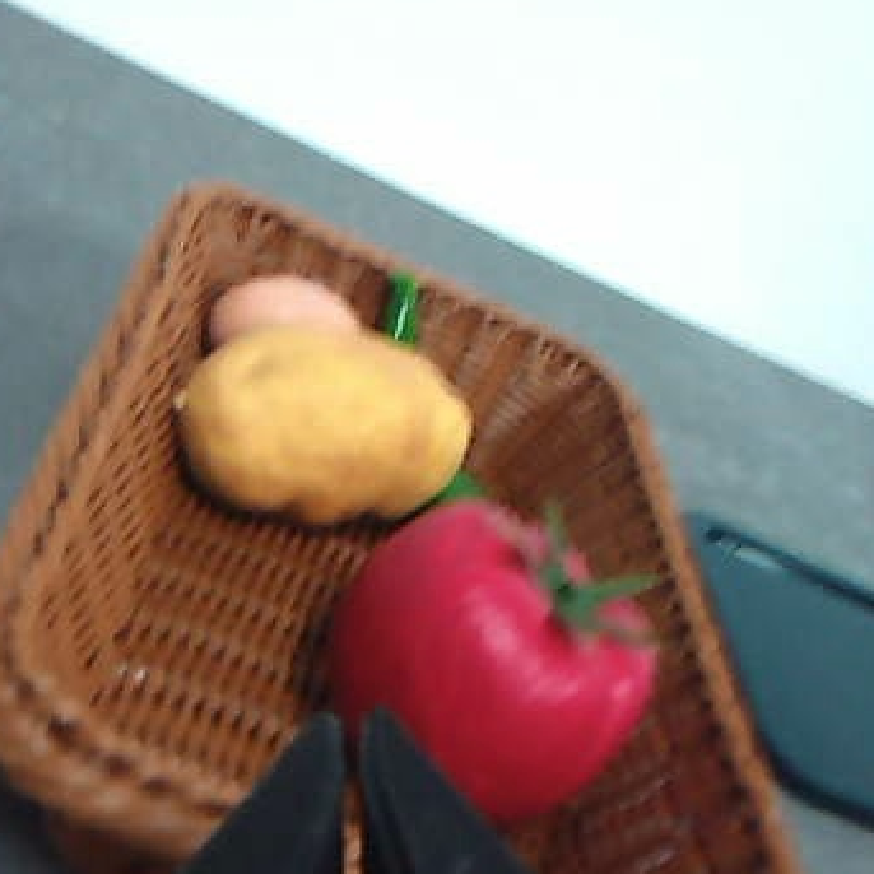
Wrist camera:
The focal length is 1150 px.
the tomato seen at 487,658 left-right relation to gripper	Right
the orange-yellow fruit seen at 322,424 left-right relation to gripper	Left
jaw tips to the orange-yellow fruit seen at 322,424 forward along the approach axis	220 mm
the tomato seen at 487,658 distance along gripper axis	129 mm
